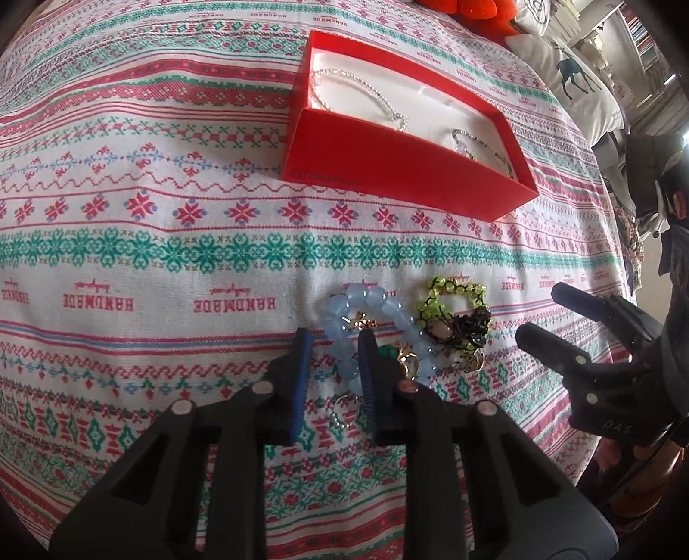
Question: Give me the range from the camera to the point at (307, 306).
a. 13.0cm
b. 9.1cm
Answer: a.

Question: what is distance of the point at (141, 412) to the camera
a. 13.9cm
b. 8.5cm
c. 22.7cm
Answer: b.

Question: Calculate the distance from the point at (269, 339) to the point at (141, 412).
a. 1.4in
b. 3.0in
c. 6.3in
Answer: b.

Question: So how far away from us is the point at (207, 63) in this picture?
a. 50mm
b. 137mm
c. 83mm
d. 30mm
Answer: b.

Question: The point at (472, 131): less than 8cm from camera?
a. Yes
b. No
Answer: b.

